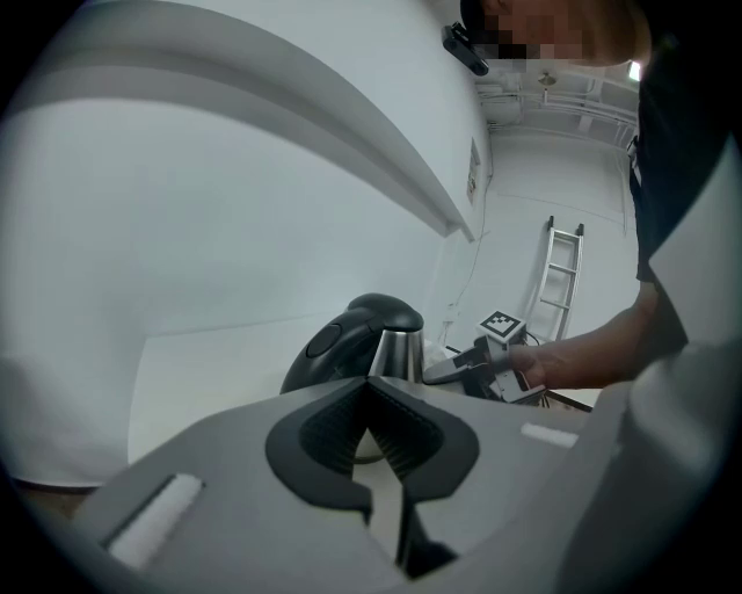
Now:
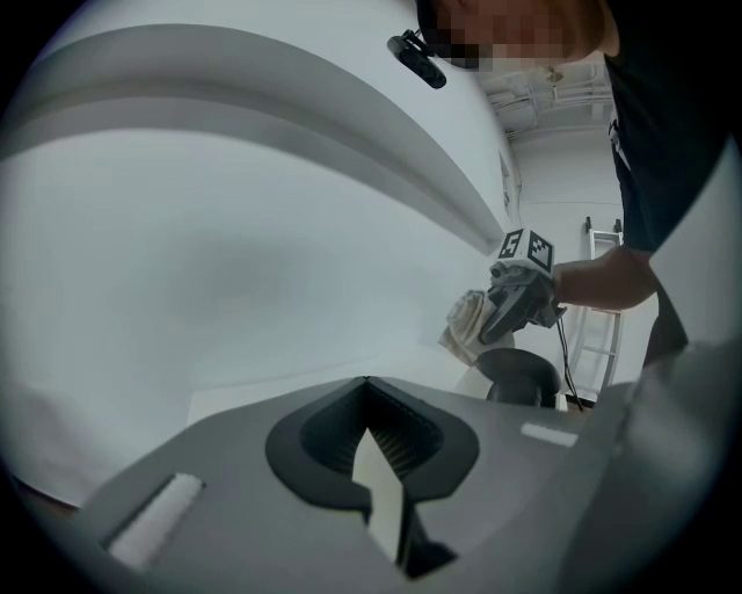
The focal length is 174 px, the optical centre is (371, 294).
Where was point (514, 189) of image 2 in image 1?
[483, 178]
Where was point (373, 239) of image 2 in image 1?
[320, 208]
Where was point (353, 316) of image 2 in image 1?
[296, 278]
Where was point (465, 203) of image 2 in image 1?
[424, 184]
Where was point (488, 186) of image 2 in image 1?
[447, 169]
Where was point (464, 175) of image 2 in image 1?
[419, 156]
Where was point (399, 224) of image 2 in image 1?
[348, 196]
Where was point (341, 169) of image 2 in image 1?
[292, 142]
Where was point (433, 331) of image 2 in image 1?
hidden
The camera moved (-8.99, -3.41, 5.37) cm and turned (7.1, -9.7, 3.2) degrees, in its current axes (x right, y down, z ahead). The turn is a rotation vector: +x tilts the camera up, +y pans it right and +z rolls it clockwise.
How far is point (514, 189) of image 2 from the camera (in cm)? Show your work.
Match in image 1: (483, 178)
Lens distortion: too large to triangulate
Depth ≈ 115.9 cm
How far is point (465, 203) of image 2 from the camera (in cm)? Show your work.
Match in image 1: (424, 184)
Lens distortion: too large to triangulate
Depth ≈ 76.4 cm
